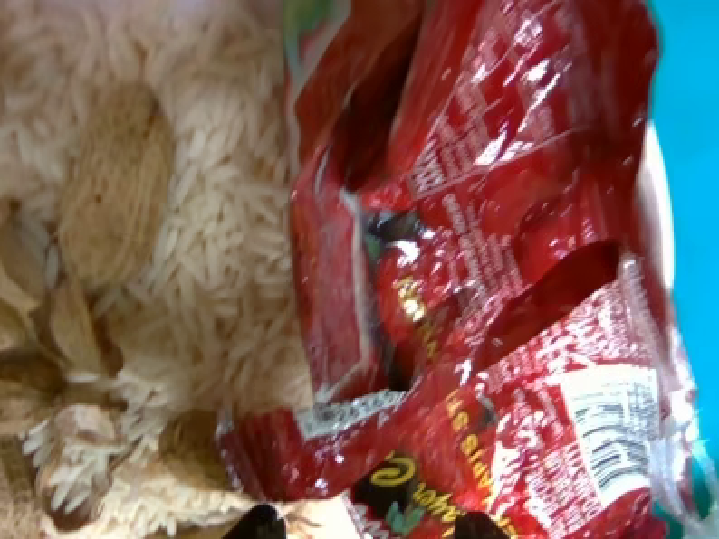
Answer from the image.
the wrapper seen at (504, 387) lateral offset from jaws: Right 2.1 cm
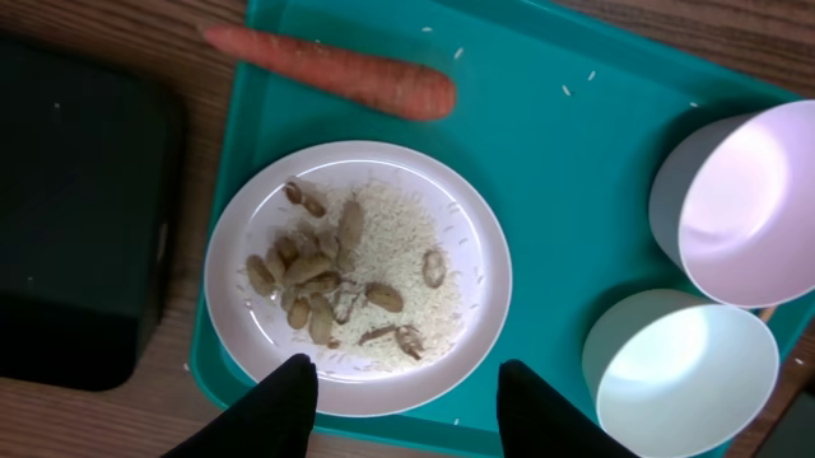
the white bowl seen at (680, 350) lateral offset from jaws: Right 20.3 cm
